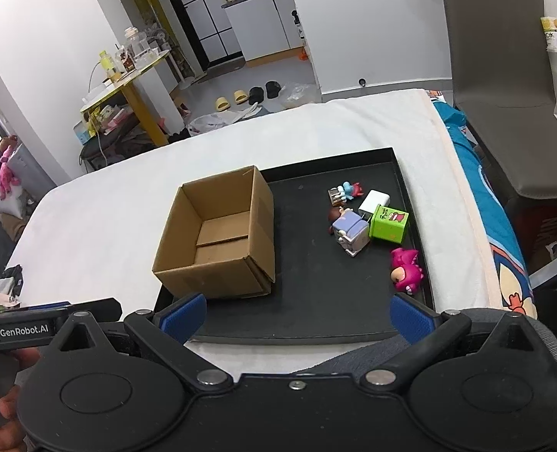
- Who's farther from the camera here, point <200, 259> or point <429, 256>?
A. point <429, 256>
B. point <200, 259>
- B
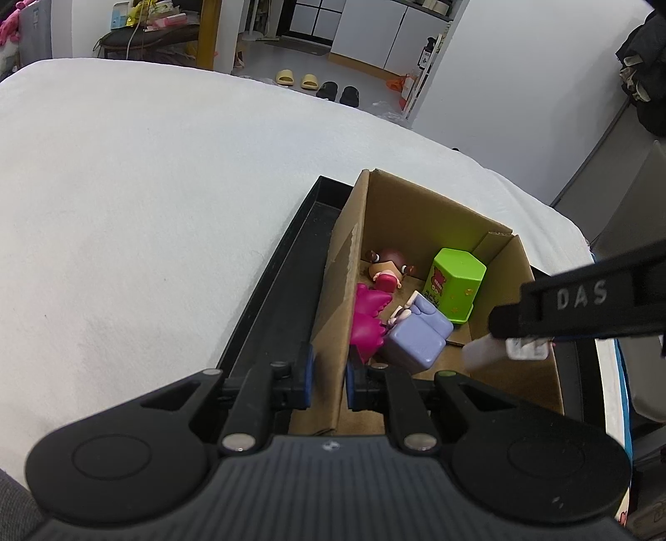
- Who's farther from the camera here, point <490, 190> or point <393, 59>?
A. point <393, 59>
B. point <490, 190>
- A
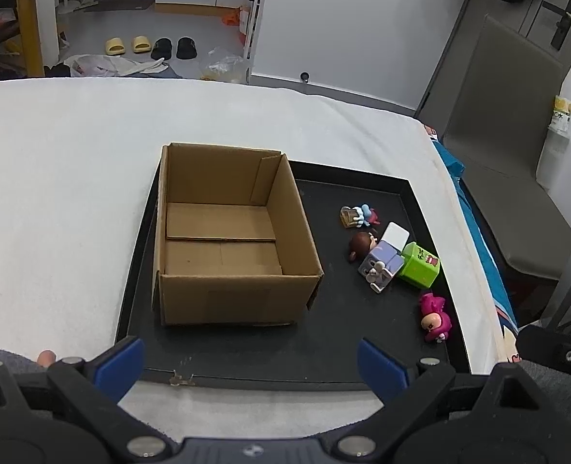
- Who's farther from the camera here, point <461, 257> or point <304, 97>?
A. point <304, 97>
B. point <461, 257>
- A
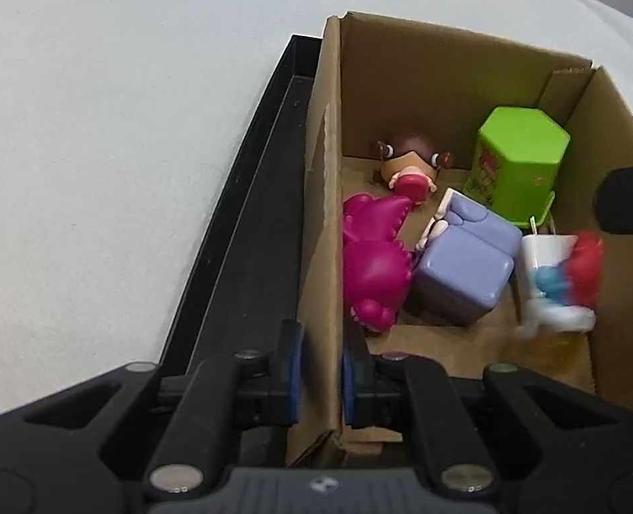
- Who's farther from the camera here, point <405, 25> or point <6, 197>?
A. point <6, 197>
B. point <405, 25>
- A
